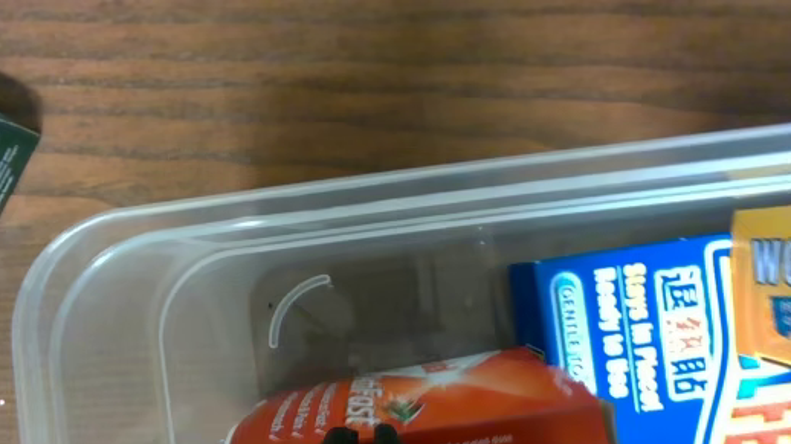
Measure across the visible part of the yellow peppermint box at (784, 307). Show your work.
True size ≈ 3.9 cm
Edges: (784, 206), (784, 363)
Size in the image = 363 - 206 = 157 px
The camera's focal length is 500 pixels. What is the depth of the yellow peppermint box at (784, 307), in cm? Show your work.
Depth = focal length · true size / size in the image = 500 · 3.9 / 157 = 12.4 cm
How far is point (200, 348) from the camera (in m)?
0.171
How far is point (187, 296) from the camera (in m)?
0.169
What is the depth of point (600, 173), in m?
0.167
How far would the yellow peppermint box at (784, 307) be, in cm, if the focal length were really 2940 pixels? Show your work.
Depth = focal length · true size / size in the image = 2940 · 3.9 / 157 = 73.0 cm
